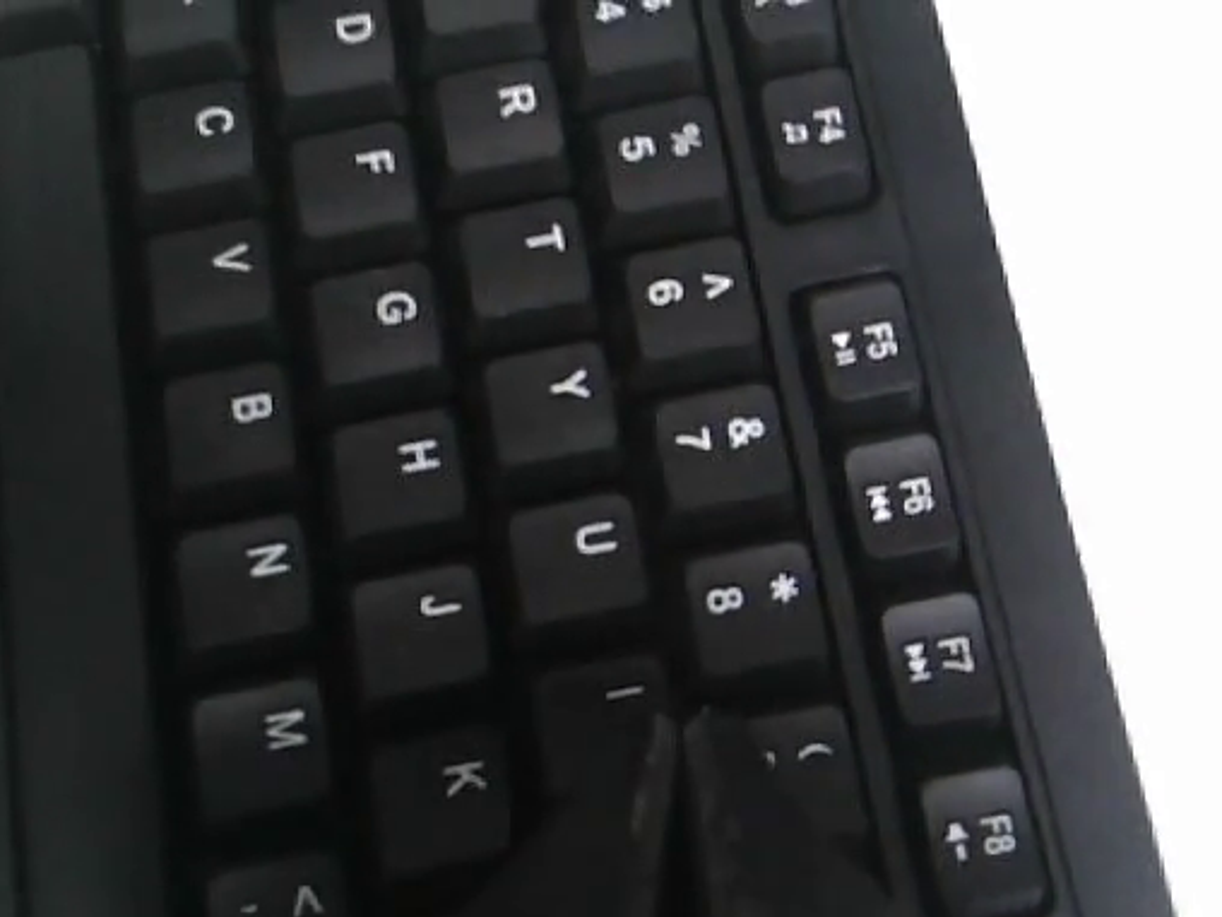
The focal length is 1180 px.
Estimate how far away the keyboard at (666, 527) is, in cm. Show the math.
Physical span ≈ 12.4 cm
Edge pixels: (3, 578), (1056, 498)
Apparent span = √((1056 - 3)² + (578 - 498)²) = 1056 px
Distance from the camera = focal length × physical span / apparent span = 1180 × 12.4 / 1056 = 13.9 cm
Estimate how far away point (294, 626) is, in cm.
13.7
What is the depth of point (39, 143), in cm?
15.1
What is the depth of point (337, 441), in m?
0.141
